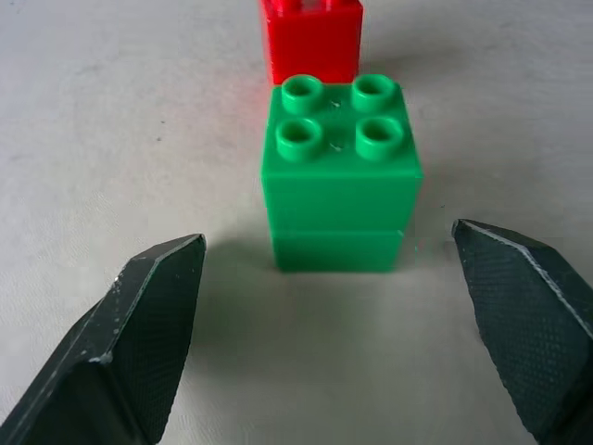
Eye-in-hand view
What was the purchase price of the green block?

Cannot be determined from the photo

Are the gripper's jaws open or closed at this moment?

Open

From the camera's point of view, is the spot at pixel (145,117) or the red cube located at (313,38) farther away?

The spot at pixel (145,117).

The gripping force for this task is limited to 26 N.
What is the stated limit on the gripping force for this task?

The gripping force is limited to 26 N.

What depth would a depth sensor at the camera report for the green cube located at (339,184)?

7.3cm.

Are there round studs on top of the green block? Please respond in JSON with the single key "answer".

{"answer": "yes"}

